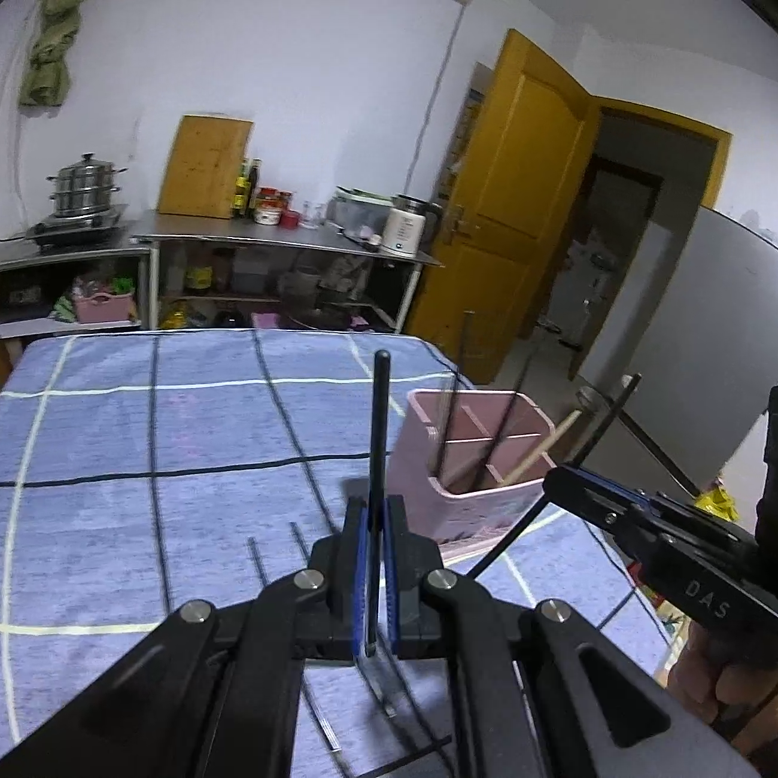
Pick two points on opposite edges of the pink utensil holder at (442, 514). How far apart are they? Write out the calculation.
Actual span ≈ 13.7 cm
Opposite edges: (469, 536), (470, 391)
Span in the image = √((470 − 469)² + (536 − 391)²) = 145 px
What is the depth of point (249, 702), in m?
0.04
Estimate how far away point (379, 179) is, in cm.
149.1
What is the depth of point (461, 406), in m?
0.35
